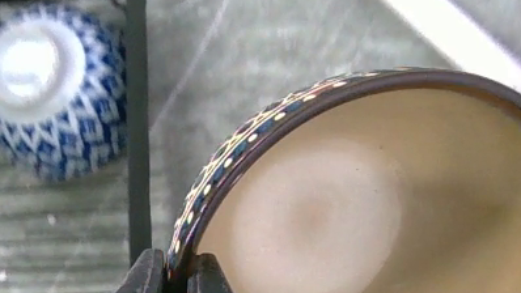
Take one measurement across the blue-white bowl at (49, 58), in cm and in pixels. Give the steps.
Actual span ≈ 11.1 cm
Edge pixels: (49, 3), (49, 179)
Apparent span = 179 - 3 = 176 px
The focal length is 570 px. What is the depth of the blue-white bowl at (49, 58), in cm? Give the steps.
Depth = focal length × actual span / apparent span = 570 × 11.1 / 176 = 35.9 cm
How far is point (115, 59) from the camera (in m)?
0.35
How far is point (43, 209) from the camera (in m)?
0.41
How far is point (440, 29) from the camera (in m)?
0.35
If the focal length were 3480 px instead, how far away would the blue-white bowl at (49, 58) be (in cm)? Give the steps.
Depth = focal length × actual span / apparent span = 3480 × 11.1 / 176 = 219.5 cm
